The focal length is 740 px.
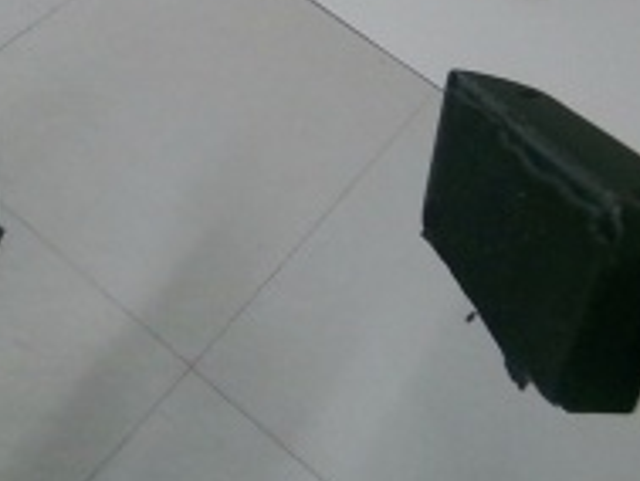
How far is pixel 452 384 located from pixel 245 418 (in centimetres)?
4.4

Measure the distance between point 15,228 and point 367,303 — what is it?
0.258 ft

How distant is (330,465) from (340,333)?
0.027 m

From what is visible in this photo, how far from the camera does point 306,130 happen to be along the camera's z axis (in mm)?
185

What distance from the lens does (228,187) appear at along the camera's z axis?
17.1 cm

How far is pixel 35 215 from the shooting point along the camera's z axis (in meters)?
0.156

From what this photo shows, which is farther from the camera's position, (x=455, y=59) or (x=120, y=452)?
(x=455, y=59)

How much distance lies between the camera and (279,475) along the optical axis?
0.142 meters

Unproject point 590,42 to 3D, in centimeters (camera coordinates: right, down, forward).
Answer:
(7.4, -5.6, 22.3)

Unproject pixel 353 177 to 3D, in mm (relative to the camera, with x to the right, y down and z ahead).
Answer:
(7, -15, 181)

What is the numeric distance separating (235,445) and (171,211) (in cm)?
5.3

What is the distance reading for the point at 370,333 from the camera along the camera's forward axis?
0.162 m

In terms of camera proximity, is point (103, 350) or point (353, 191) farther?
point (353, 191)

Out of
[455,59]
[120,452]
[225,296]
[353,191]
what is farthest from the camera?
[455,59]

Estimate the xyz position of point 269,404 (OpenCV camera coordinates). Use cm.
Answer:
(-1.1, 3.2, 14.9)

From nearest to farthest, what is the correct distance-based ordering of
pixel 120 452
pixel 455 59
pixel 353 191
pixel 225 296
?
1. pixel 120 452
2. pixel 225 296
3. pixel 353 191
4. pixel 455 59

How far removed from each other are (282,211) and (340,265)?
1.8 cm

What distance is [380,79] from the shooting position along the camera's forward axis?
0.654 feet

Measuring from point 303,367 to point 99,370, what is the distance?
4.1 cm

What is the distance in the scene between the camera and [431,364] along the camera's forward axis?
0.162m

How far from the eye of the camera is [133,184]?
0.166 m

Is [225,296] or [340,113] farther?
[340,113]

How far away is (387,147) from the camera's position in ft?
0.617
